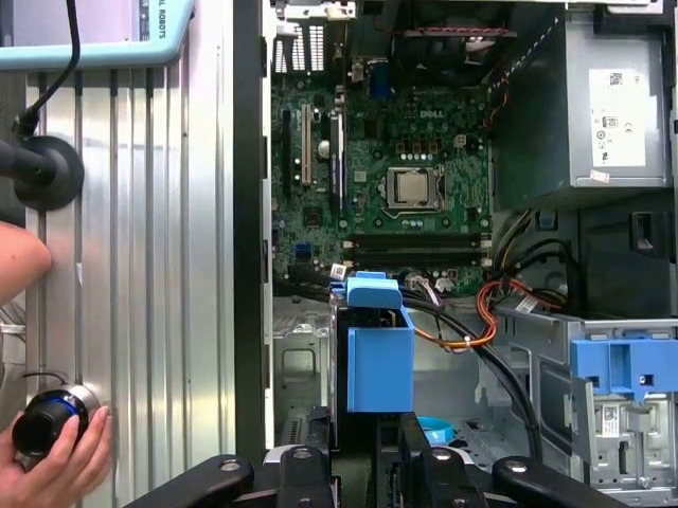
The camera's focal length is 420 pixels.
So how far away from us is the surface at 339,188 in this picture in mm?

389 mm

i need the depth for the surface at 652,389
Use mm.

311 mm

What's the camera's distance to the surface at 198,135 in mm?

471 mm

